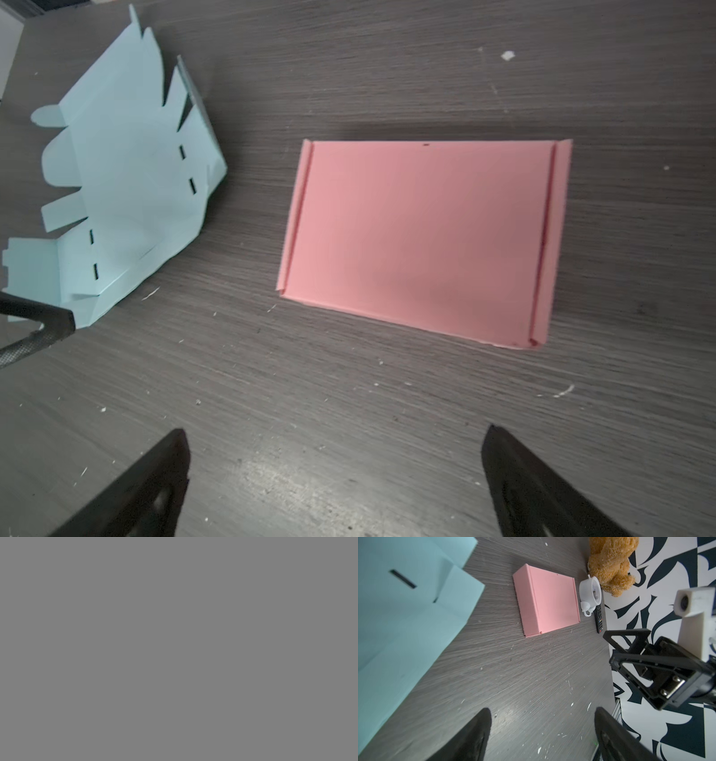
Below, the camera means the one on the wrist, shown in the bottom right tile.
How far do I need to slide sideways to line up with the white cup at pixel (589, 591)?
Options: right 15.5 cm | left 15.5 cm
right 15.5 cm
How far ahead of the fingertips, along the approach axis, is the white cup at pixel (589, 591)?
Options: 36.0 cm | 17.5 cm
36.0 cm
